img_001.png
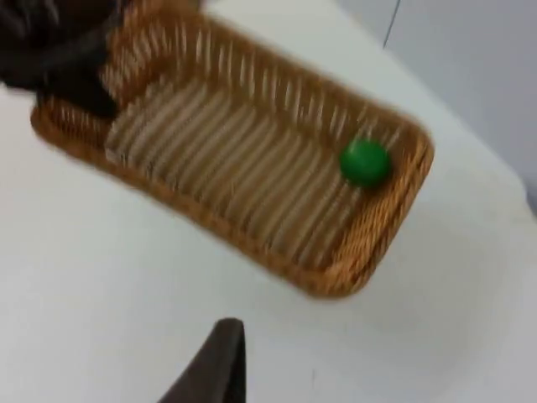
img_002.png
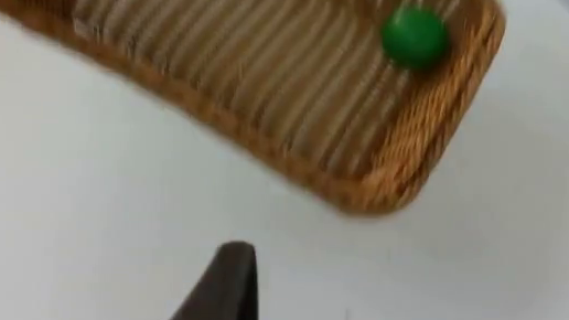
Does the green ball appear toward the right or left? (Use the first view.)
right
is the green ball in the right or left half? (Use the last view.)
right
